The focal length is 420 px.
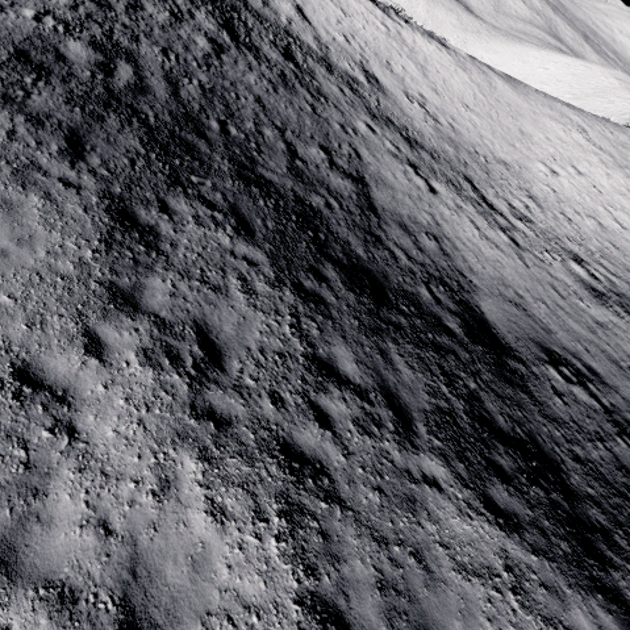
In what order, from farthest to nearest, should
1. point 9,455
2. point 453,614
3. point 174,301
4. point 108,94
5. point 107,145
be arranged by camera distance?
point 108,94
point 107,145
point 174,301
point 453,614
point 9,455

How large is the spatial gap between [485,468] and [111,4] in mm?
18357

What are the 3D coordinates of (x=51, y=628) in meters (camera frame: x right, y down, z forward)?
(-2.77, 3.28, 4.35)

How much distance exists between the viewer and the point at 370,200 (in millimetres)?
15898

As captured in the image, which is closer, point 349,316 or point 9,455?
point 9,455

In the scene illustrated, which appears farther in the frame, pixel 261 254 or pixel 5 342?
pixel 261 254

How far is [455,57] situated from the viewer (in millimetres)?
35613

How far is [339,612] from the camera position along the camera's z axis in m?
5.78

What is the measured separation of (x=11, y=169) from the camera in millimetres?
7722

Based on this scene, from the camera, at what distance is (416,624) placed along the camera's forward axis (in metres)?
6.18

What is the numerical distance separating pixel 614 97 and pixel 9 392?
101 metres

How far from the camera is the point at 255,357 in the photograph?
315 inches

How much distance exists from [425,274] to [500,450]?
6202mm

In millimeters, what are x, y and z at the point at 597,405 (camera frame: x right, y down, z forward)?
(8184, 2618, 13045)

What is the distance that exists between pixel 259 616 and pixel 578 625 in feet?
18.0

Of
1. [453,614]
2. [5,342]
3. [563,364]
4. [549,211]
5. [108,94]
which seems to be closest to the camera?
[5,342]

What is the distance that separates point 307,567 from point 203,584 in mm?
1453

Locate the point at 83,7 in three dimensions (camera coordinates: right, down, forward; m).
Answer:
(-7.58, -10.06, 12.84)

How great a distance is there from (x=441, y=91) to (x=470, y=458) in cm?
2937

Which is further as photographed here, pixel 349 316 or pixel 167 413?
pixel 349 316

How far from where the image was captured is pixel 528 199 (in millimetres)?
25866

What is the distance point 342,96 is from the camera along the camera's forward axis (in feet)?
72.3

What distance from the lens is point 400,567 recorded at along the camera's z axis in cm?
663
